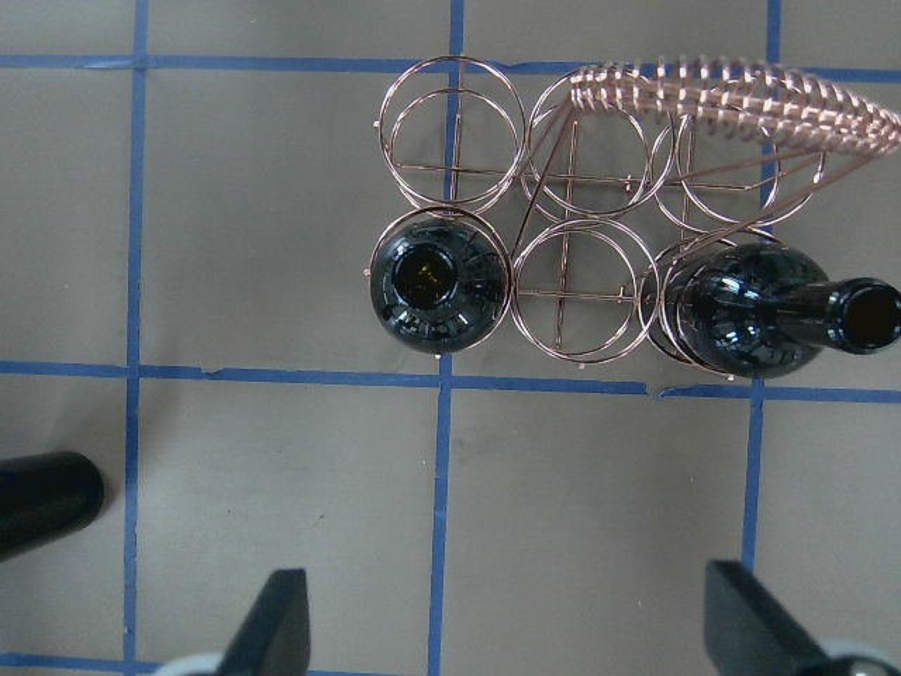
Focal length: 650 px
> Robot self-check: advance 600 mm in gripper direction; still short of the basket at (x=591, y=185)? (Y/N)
N
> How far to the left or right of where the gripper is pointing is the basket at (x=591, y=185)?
9.1 cm right
